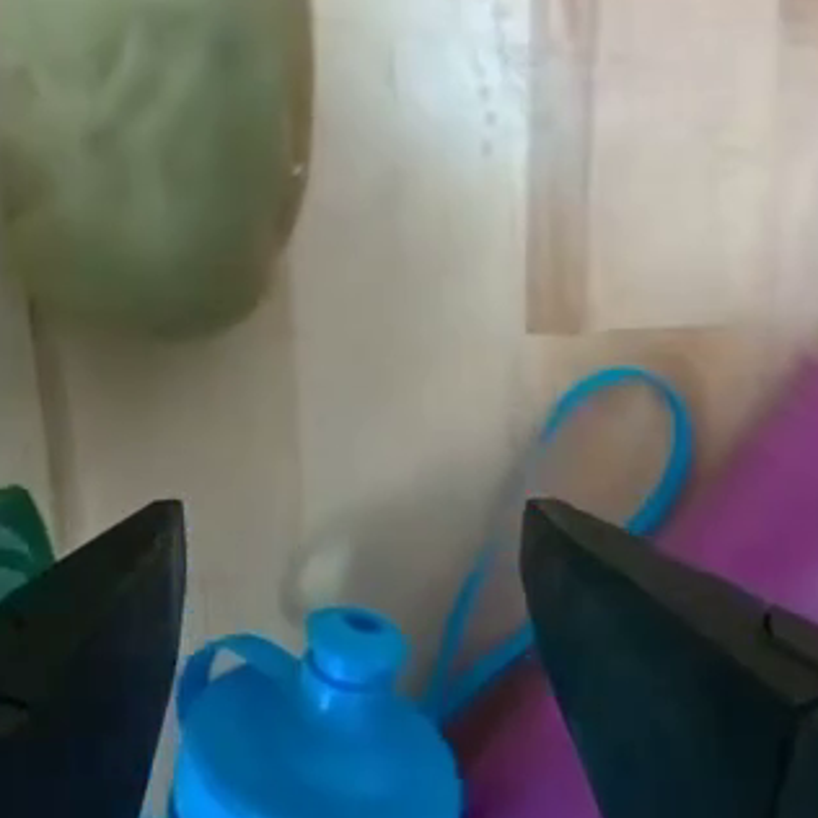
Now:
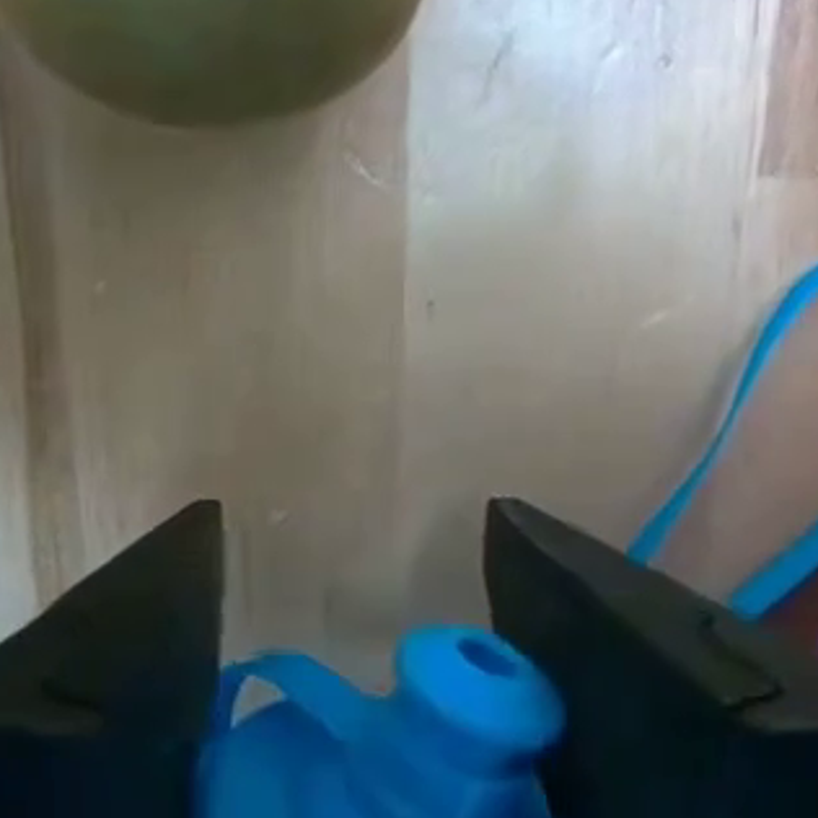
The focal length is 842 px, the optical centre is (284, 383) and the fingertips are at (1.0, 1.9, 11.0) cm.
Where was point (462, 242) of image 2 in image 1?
[337, 389]
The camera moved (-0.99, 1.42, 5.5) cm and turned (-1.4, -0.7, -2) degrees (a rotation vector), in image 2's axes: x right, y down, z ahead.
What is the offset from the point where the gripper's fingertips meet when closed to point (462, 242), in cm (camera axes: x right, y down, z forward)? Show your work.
Same point in image 1: (337, 389)
Lens distortion: small
Corrected for the turn = (337, 389) rotated by (1.4, 0.7, 2) degrees = (347, 370)
Shift in y = 370 − 242 = 128 px
Pixels from centre = 370 − 383 = -13 px
Depth = (focal length × move down − pixels from centre × move ahead) / shift = (842 × 1.42 − (-13) × 5.5) / 128 = (1195.64 − (-71.5)) / 128 = 1267.14 / 128 = 9.9 cm
Right of the camera = (x − centre x) × depth / focal length = (462 − 284) × 9.9 / 842 = 2.1 cm
Down from the camera = (y − centre y) × depth / focal length = (242 − 383) × 9.9 / 842 = -1.7 cm
From the fingertips = (right, down, depth) − fingertips = (2.1, -1.7, 9.9) − (1.0, 1.9, 11.0) = (1.1, -3.6, -1.1) cm
Would the fingertips close on that exact spot? no
